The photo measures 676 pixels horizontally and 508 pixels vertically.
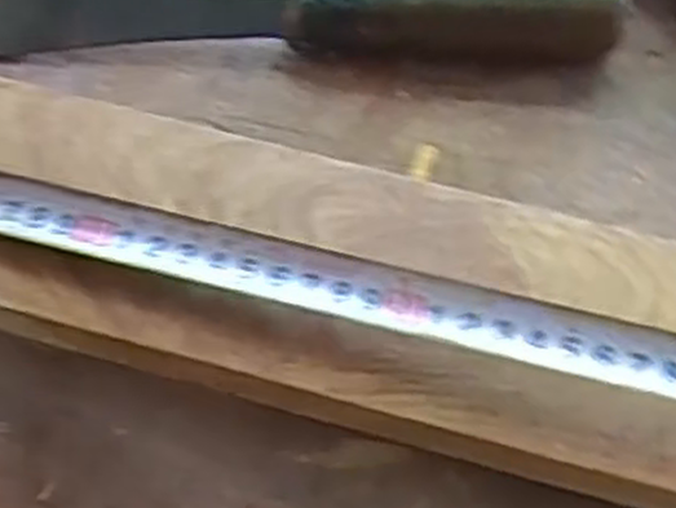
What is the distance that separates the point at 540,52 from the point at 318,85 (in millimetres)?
84

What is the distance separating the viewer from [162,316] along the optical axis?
0.987 feet

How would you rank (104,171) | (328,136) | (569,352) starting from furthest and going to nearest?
(328,136)
(104,171)
(569,352)

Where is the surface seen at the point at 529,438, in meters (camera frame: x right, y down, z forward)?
(0.057, 0.055, 0.293)

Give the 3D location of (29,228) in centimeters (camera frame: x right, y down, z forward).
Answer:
(-9.8, -0.8, 31.0)

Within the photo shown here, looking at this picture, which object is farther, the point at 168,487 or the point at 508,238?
the point at 168,487

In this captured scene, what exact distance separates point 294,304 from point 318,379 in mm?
24

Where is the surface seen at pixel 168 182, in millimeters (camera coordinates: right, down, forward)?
(-56, -23, 322)

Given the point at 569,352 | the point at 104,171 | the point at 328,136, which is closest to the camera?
the point at 569,352

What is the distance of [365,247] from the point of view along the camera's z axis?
0.314m

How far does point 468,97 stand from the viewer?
373 mm

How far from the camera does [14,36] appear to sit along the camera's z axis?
14.70 inches

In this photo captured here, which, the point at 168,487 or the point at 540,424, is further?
the point at 168,487

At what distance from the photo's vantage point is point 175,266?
305 millimetres

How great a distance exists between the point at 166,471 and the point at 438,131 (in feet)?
0.521

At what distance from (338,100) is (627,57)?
0.113 m

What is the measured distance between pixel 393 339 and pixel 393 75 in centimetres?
12.3

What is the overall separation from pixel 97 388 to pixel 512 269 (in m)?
0.145

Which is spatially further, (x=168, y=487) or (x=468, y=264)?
(x=168, y=487)

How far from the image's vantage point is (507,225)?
1.051 feet

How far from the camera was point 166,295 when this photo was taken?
0.994 ft

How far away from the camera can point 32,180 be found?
0.319 m

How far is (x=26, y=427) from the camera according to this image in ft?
1.126
